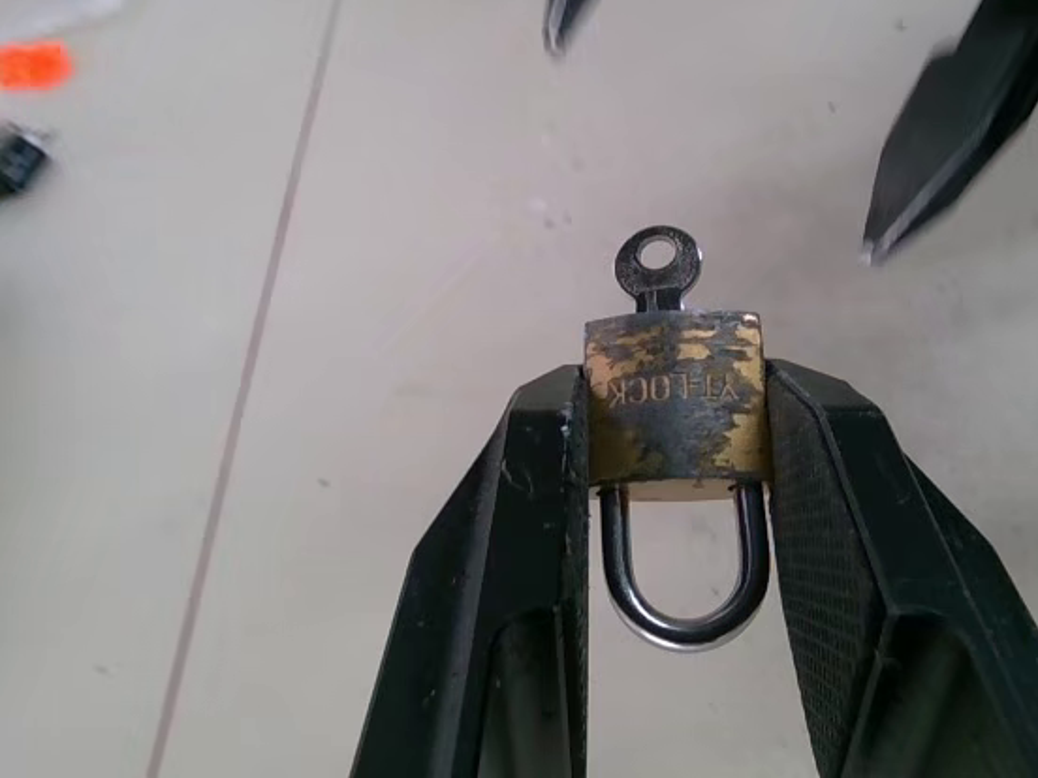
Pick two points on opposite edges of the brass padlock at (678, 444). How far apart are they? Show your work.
Actual span ~ 5.8 cm
Edges: (671, 227), (686, 650)
Span in pixels = sqrt((686 - 671)**2 + (650 - 227)**2) = 423 px
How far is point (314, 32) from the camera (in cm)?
35.3
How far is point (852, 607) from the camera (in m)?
0.063
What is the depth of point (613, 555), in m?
0.092
